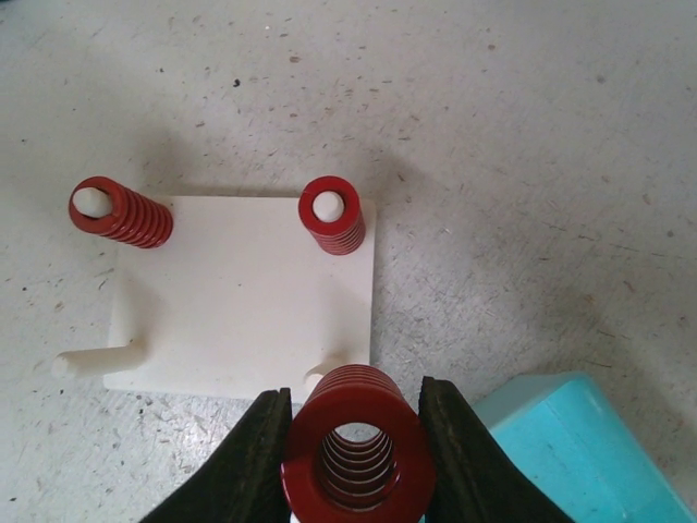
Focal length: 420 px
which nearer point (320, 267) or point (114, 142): point (320, 267)
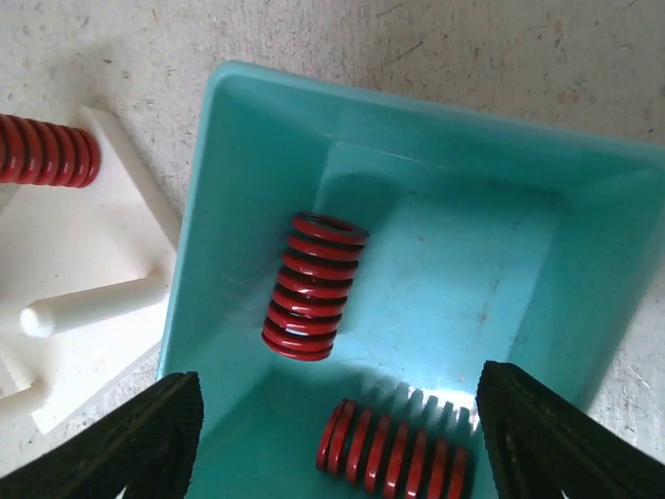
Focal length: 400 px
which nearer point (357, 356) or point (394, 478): point (394, 478)
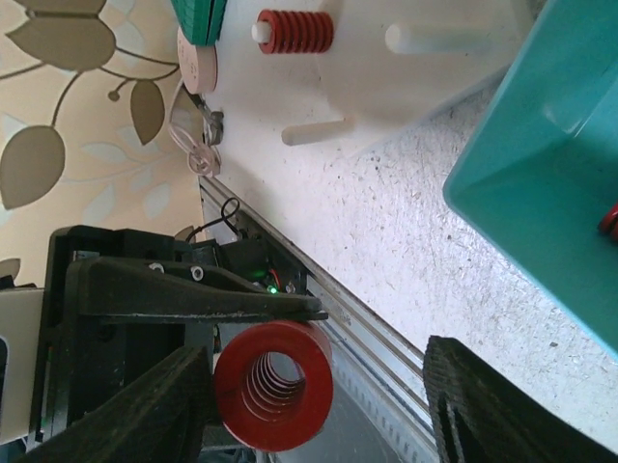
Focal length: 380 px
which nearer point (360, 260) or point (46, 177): point (360, 260)
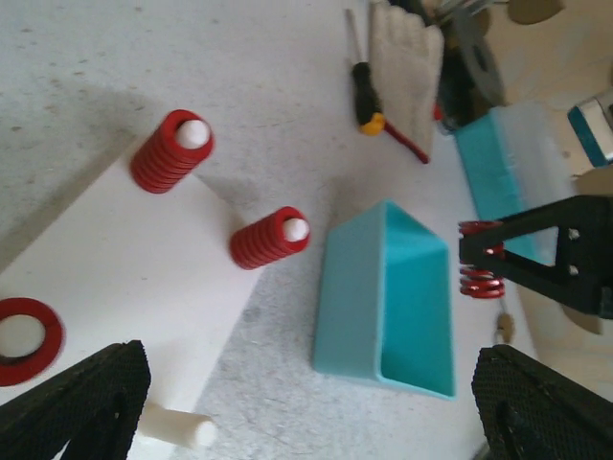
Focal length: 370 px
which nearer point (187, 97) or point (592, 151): point (592, 151)
